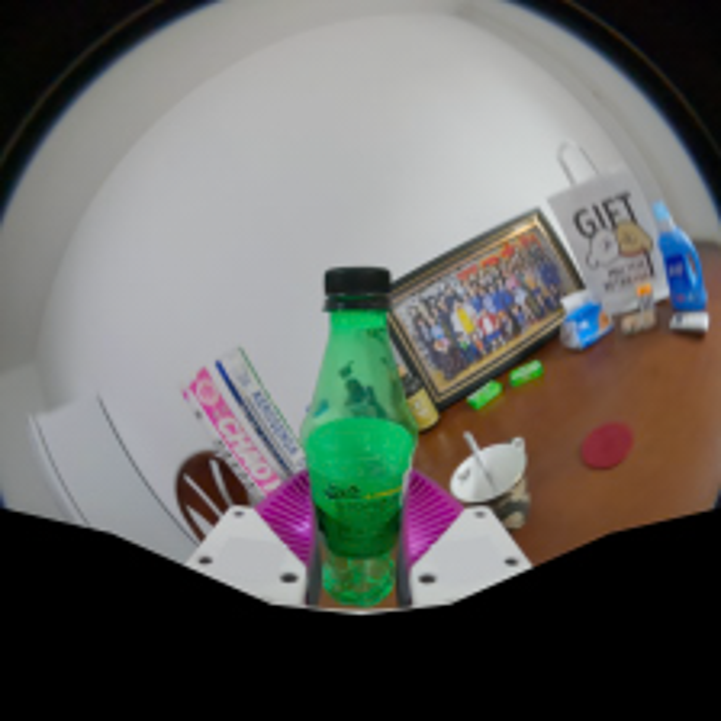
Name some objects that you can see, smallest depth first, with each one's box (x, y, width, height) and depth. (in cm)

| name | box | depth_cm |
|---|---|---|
| blue tissue pack | [560, 293, 55, 58] | 49.4 |
| green small box | [509, 360, 35, 26] | 56.1 |
| green small box | [467, 380, 35, 29] | 60.7 |
| brown bottle | [399, 367, 42, 64] | 63.5 |
| framed group photo | [389, 209, 194, 200] | 69.3 |

